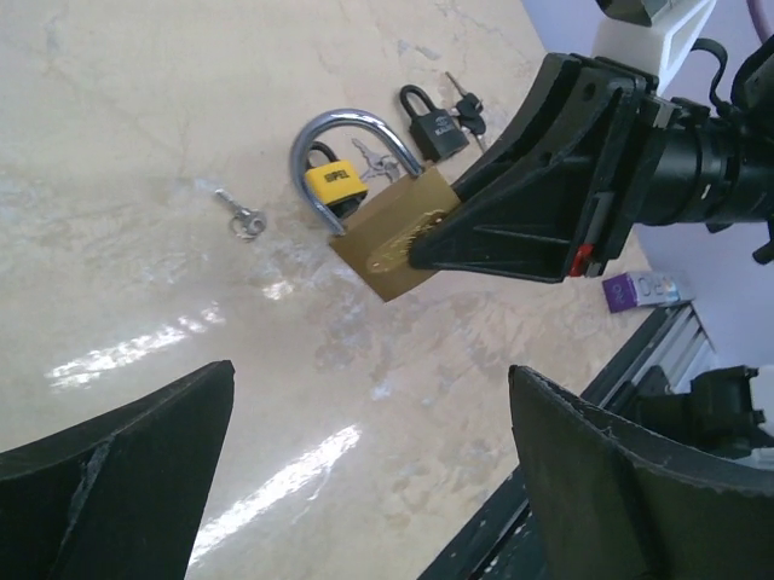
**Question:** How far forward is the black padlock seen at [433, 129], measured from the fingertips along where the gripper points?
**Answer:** 14.5 in.

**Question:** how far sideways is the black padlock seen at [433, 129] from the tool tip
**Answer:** 2.0 in to the right.

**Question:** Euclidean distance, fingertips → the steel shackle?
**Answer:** 4.7 in.

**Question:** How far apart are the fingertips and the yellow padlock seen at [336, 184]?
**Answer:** 10.6 in.

